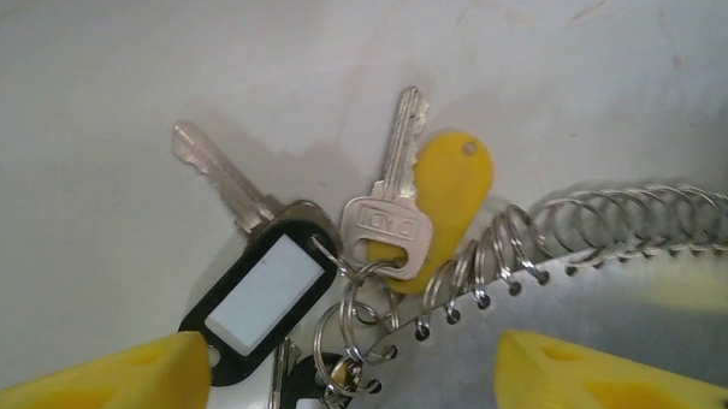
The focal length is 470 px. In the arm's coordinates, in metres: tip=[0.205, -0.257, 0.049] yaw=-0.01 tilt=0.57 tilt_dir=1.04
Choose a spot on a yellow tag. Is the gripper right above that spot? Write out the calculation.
Yellow tag: pixel (454, 187)
Spot straight below the gripper: (312, 315)
Gap right in the picture ≈ 0.043 m
Gap up in the picture ≈ 0.033 m
Picture right, in the arm's axes = (cos(yaw), sin(yaw)) = (cos(-0.01), sin(-0.01)) = (1.000, -0.010)
Picture up, in the arm's axes = (-sin(yaw), cos(yaw)) = (0.010, 1.000)
Move = gap right × picture right + gap up × picture up = 0.043 × (1.000, -0.010) + 0.033 × (0.010, 1.000) = (0.043, 0.033) m
New position = tip + move = (0.205, -0.257) + (0.043, 0.033) = (0.248, -0.224) m
Distance to move = √(0.043² + 0.033²) = 0.054 m
Lined up (within 0.02 m)? 0.054 ≥ 0.02, so no
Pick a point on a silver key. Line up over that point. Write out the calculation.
Silver key: pixel (394, 194)
Spot straight below the gripper: (312, 315)
Gap right in the picture ≈ 0.024 m
Gap up in the picture ≈ 0.031 m
Picture right, in the arm's axes = (cos(yaw), sin(yaw)) = (cos(-0.01), sin(-0.01)) = (1.000, -0.010)
Picture up, in the arm's axes = (-sin(yaw), cos(yaw)) = (0.010, 1.000)
Move = gap right × picture right + gap up × picture up = 0.024 × (1.000, -0.010) + 0.031 × (0.010, 1.000) = (0.024, 0.031) m
New position = tip + move = (0.205, -0.257) + (0.024, 0.031) = (0.229, -0.226) m
Distance to move = √(0.024² + 0.031²) = 0.039 m
Lined up already (within 0.02 m)? 0.039 ≥ 0.02, so no
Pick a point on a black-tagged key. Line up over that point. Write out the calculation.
Black-tagged key: pixel (260, 290)
Spot straight below the gripper: (312, 315)
Gap right in the picture ≈ -0.013 m
Gap up in the picture ≈ 0.008 m
Picture right, in the arm's axes = (cos(yaw), sin(yaw)) = (cos(-0.01), sin(-0.01)) = (1.000, -0.010)
Picture up, in the arm's axes = (-sin(yaw), cos(yaw)) = (0.010, 1.000)
Move = gap right × picture right + gap up × picture up = -0.013 × (1.000, -0.010) + 0.008 × (0.010, 1.000) = (-0.013, 0.008) m
New position = tip + move = (0.205, -0.257) + (-0.013, 0.008) = (0.192, -0.249) m
Distance to move = √((-0.013)² + 0.008²) = 0.015 m
Lined up already (within 0.02 m)? 0.015 < 0.02, so yes
